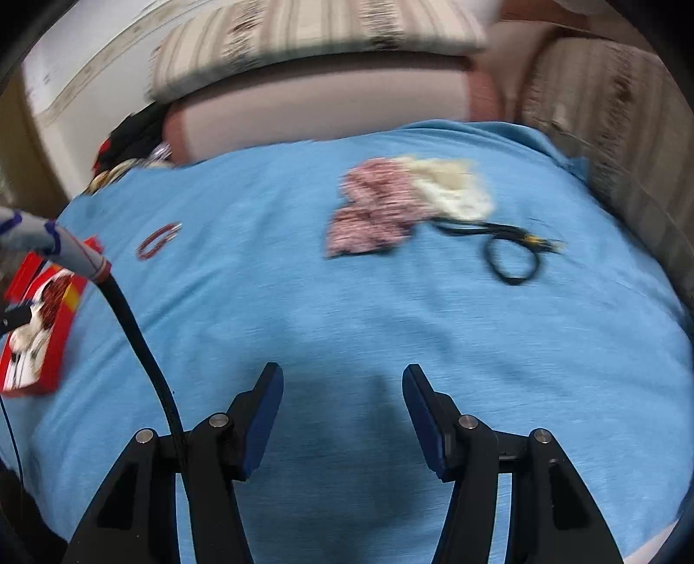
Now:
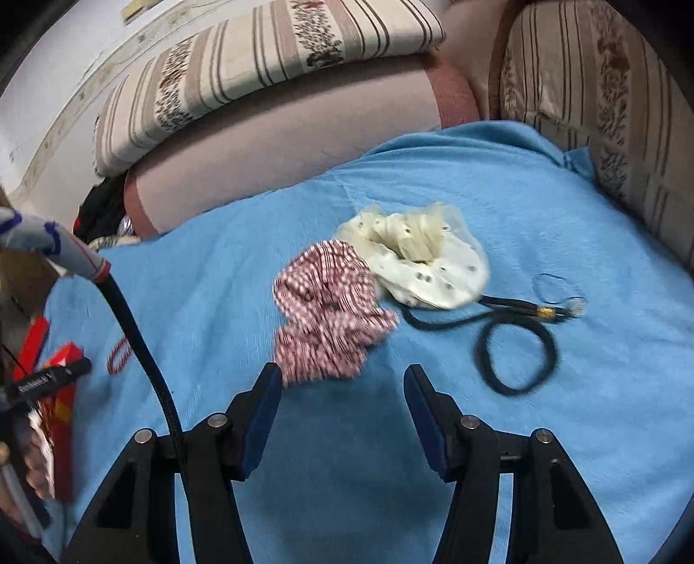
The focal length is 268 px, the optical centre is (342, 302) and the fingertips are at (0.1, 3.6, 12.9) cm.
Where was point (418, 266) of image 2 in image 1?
[445, 190]
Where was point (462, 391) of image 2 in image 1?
[471, 272]
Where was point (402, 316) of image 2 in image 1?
[428, 222]
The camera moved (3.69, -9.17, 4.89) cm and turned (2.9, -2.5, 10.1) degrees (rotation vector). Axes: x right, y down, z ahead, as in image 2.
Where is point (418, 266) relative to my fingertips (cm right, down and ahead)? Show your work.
Match in image 1: (445, 190)
Lens distortion: too large to triangulate
Depth ≈ 19.3 cm
Right of the camera ≈ 5.7 cm
Down from the camera ≈ -2.7 cm
Offset = (right, down, depth) - fingertips = (5.7, -2.7, 19.3) - (0.1, 3.6, 12.9) = (5.6, -6.3, 6.4) cm
Would closing now pinch that exact spot? no
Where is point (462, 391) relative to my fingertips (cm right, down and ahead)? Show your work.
Match in image 1: (471, 272)
Lens distortion: too large to triangulate
Depth ≈ 15.2 cm
Right of the camera ≈ 7.7 cm
Down from the camera ≈ 5.7 cm
Offset = (right, down, depth) - fingertips = (7.7, 5.7, 15.2) - (0.1, 3.6, 12.9) = (7.6, 2.1, 2.3) cm
Would closing now pinch that exact spot? no
